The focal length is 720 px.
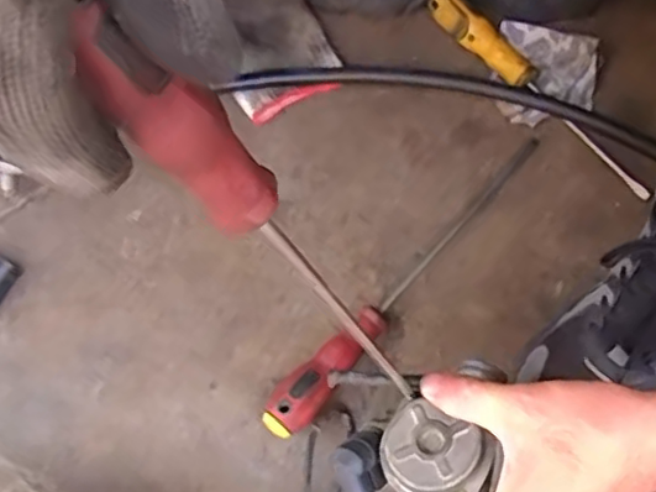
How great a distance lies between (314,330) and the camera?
54.3 centimetres

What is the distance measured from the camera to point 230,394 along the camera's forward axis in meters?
0.533

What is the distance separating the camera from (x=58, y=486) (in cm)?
52.6

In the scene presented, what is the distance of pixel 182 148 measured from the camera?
20.0 cm

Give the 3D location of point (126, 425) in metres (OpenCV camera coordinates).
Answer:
(-0.142, 0.132, 0.530)

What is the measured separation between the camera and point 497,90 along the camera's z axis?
60.1cm

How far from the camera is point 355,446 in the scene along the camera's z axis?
395 millimetres

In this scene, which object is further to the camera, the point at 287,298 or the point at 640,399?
the point at 287,298

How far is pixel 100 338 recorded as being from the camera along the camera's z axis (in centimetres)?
55.6

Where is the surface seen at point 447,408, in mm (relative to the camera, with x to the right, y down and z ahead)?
(65, 87, 373)

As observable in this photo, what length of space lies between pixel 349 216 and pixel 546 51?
228 millimetres

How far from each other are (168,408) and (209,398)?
0.029m

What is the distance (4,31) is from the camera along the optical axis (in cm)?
13.4

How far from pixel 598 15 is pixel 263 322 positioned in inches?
15.78

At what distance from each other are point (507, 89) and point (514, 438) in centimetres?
33.9

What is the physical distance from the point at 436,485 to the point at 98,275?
0.325m

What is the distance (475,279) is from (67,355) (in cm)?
31.2

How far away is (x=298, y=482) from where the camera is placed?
1.629 ft

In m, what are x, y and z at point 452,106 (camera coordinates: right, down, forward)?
(0.109, -0.115, 0.620)
